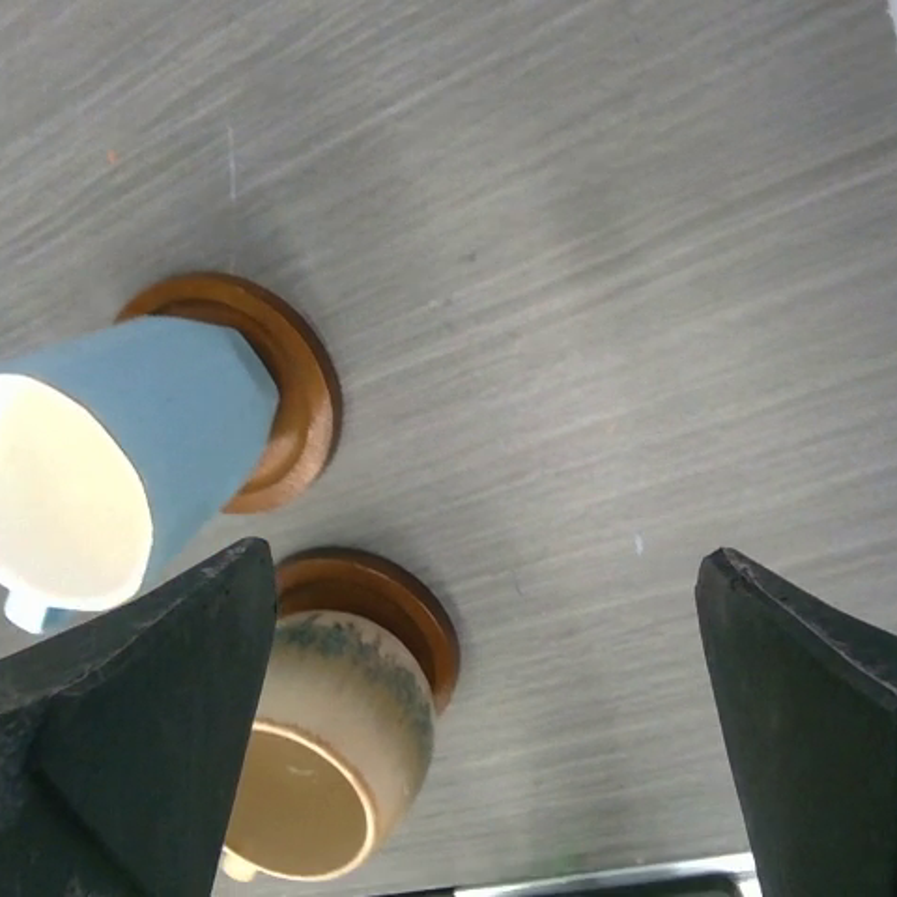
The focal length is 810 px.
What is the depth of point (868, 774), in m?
0.08
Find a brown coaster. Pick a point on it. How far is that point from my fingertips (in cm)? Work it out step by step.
Where the fingertips would meet: at (484, 557), depth ≈ 14.9 cm
Brown coaster: at (342, 580), depth ≈ 37.6 cm
Ahead = object depth - fingertip depth = 37.6 - 14.9 = 22.7 cm
Right of the fingertips ≈ -7.0 cm
Down from the fingertips ≈ 3.8 cm
Distance = √(ahead² + right² + down²) = √(22.7² + (-7.0)² + 3.8²) = 24.1 cm
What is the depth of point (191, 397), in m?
0.28
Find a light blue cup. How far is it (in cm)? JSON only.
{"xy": [94, 443], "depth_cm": 23.9}
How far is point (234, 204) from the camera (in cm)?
32.6
